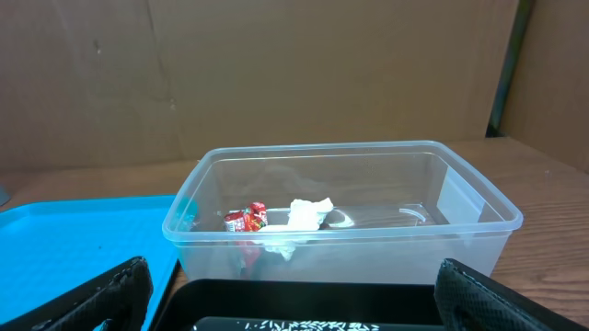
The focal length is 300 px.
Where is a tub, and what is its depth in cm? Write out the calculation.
Position in the image: (386, 230)
Endpoints: (168, 212), (520, 212)
Size in the image = 520 - 168 = 352 px
Physical size ≈ 30.1 cm
Distance = focal length × physical size / size in the image = 300 × 30.1 / 352 = 25.7 cm
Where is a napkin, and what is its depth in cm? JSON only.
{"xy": [308, 213], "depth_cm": 37.3}
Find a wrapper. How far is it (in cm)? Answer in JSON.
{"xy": [247, 219], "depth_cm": 38.5}
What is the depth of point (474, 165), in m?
0.512
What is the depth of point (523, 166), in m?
0.496
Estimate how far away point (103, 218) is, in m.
0.443
